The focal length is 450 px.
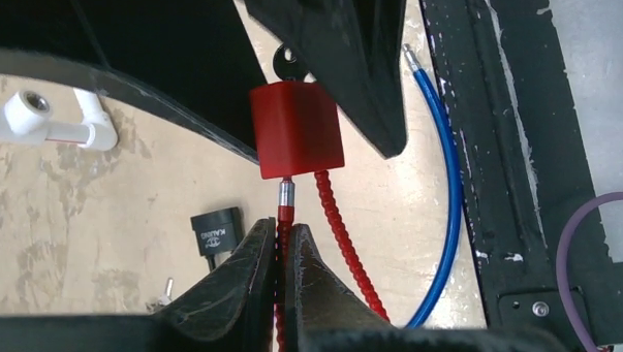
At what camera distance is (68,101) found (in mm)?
628

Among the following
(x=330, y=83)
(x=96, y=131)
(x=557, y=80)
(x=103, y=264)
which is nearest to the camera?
(x=330, y=83)

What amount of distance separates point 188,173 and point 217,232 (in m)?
0.094

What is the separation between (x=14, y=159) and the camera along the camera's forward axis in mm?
665

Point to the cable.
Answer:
(341,228)

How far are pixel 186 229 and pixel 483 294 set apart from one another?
0.343 metres

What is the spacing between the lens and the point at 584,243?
392mm

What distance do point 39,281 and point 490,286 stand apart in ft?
1.964

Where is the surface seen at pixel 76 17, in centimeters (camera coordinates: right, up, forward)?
(-5.3, 3.6, 9.8)

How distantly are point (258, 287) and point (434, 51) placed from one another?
0.409 meters

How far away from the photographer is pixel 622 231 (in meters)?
0.381

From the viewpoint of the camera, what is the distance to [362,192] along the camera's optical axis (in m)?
0.471

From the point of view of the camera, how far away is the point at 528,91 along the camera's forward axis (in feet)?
1.349

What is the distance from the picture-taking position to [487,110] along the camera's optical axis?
0.426 meters

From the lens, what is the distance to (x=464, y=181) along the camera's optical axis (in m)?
0.432

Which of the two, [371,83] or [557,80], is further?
[557,80]

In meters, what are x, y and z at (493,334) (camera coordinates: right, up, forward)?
(0.014, -0.012, 0.034)

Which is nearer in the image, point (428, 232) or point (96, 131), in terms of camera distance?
point (428, 232)
